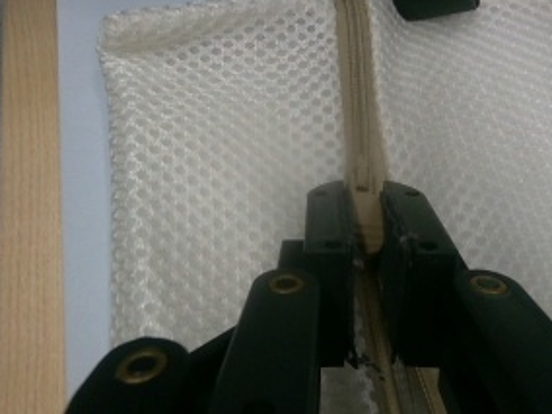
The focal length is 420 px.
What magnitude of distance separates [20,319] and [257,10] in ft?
0.388

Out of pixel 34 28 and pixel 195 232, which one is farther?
pixel 34 28

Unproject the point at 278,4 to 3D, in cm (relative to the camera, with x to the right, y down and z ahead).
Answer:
(0.1, -6.5, 13.6)

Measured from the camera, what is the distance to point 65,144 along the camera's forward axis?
128 millimetres

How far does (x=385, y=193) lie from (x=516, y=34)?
0.089 meters

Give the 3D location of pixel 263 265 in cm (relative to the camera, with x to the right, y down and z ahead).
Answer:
(-0.3, 1.4, 10.1)

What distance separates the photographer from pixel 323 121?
0.113 m

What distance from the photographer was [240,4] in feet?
0.442

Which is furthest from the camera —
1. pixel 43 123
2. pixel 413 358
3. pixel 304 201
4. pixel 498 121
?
pixel 43 123

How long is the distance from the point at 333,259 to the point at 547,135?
9.4 cm

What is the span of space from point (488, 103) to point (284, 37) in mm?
68

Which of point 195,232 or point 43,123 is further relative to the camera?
point 43,123

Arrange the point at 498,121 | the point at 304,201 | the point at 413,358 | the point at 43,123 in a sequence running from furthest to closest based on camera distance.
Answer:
the point at 43,123
the point at 498,121
the point at 304,201
the point at 413,358

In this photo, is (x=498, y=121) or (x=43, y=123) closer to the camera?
(x=498, y=121)

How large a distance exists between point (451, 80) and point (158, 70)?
93mm

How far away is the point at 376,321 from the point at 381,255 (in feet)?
0.047

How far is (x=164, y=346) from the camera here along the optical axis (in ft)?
0.207

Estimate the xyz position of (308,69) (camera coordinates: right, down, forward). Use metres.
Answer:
(0.010, -0.043, 0.131)

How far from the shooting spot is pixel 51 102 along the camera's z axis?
0.501 feet

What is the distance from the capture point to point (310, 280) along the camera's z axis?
7.1 centimetres

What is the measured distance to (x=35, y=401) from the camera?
0.125 m

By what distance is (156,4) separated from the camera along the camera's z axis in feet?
0.478

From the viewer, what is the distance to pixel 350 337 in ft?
0.251
